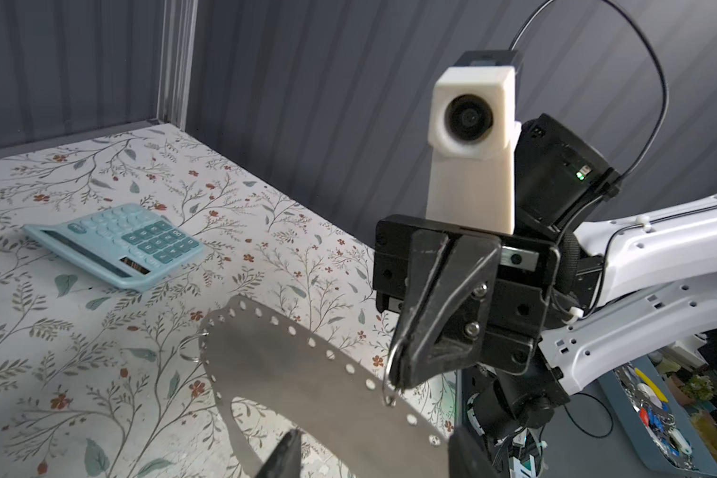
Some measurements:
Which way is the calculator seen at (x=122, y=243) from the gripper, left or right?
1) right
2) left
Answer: 2)
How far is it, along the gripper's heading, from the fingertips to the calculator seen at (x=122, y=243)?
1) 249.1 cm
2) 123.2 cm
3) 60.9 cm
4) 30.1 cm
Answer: 4)
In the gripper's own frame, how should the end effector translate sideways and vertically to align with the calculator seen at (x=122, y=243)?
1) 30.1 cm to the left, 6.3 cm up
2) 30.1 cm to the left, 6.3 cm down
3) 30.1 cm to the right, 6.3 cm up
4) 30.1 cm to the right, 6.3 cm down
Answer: 2)
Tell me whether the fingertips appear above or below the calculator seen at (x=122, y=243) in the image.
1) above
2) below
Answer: 2)
